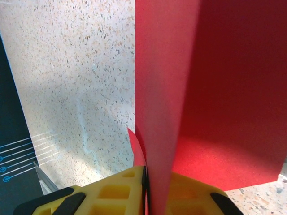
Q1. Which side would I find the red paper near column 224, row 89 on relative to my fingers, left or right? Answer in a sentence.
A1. Relative to the gripper, the red paper near column 224, row 89 is on the right.

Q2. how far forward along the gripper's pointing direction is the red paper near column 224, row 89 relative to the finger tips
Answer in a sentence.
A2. The fingertips would draw level with the red paper near column 224, row 89 after a forward move of 10 mm.

